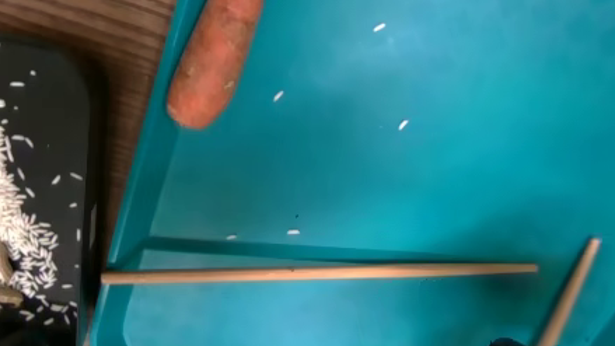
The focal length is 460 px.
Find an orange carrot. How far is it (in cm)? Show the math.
Position in the image: (208, 73)
Endpoints: (197, 21), (251, 41)
Span in the image = sqrt((251 - 197)^2 + (41 - 21)^2) = 58 px
Physical span: about 2.5 cm
Depth = focal length * physical span / span in the image = 460 * 2.5 / 58 = 19.8 cm
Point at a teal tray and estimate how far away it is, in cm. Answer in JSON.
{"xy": [541, 73], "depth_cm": 21.9}
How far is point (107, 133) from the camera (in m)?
0.242
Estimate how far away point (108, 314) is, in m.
0.264
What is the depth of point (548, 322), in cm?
26.8
